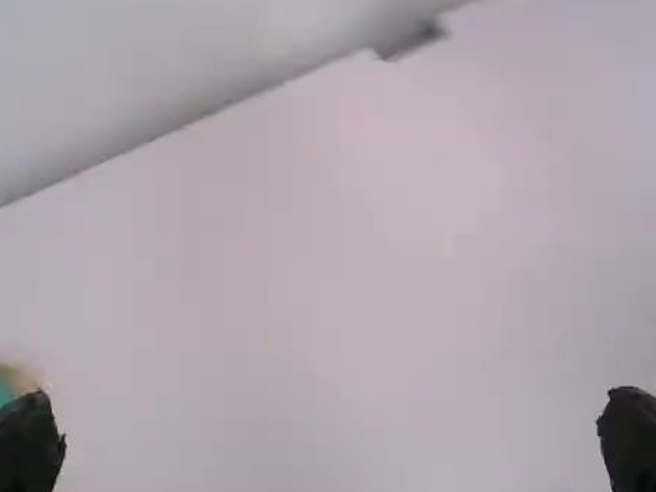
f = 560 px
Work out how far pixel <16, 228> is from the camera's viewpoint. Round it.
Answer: 18in.
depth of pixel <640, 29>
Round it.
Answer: 18in.
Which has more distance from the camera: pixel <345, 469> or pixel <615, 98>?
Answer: Pixel <615, 98>.
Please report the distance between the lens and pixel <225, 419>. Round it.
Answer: 13in.
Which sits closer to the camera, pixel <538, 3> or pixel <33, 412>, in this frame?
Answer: Pixel <33, 412>.
